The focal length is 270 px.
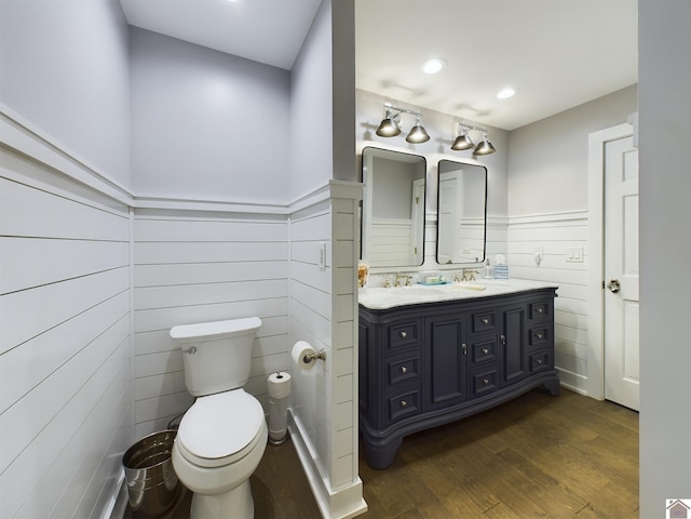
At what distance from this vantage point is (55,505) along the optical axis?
761 mm

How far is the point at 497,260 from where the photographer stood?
270cm

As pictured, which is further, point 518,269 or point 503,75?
point 518,269

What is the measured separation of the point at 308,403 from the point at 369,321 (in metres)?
0.58

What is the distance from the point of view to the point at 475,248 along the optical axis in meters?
2.60

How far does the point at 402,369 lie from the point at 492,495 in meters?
0.71

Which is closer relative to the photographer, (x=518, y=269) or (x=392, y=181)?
(x=392, y=181)

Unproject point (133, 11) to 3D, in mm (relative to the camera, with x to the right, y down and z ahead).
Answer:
(-1090, -1273, 1375)

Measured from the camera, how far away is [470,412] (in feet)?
5.77

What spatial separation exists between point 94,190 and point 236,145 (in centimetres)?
84

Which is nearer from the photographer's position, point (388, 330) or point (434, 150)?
point (388, 330)

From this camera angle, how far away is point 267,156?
1768 millimetres

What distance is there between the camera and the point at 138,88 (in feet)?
4.90

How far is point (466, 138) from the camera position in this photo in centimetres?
235

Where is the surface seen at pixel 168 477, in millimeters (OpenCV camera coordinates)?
(-818, 1008, 1240)

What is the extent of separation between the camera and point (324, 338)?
129 cm

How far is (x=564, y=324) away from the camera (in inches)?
96.5

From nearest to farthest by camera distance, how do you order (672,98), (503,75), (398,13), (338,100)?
1. (672,98)
2. (338,100)
3. (398,13)
4. (503,75)

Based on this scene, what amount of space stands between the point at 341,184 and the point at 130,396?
1.63 m

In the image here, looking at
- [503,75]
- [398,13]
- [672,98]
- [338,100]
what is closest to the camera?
[672,98]

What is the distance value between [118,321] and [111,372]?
0.77 ft

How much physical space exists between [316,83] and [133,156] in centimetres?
110

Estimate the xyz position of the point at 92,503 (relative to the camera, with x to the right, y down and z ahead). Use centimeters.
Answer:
(-96, 92, 101)
